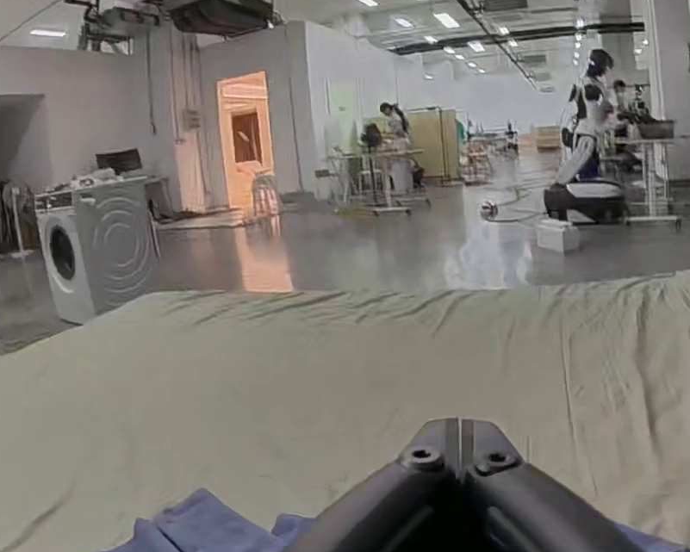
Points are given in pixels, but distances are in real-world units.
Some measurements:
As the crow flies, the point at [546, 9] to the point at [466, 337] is 8073 mm.
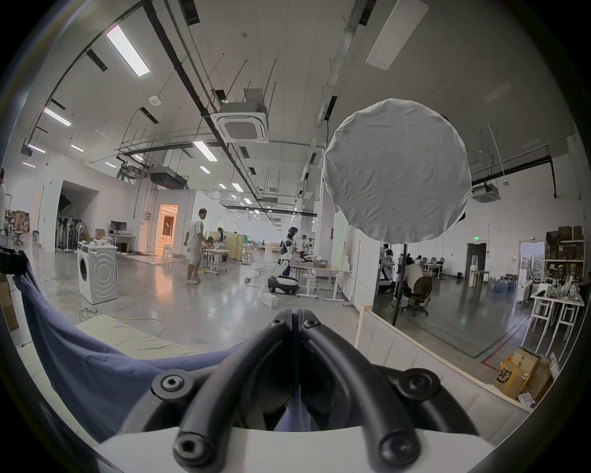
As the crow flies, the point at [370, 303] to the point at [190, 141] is 7836 mm.
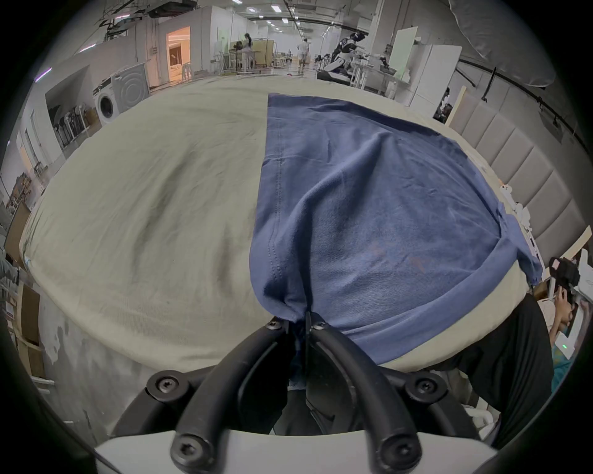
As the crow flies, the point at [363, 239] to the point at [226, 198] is 135 mm.
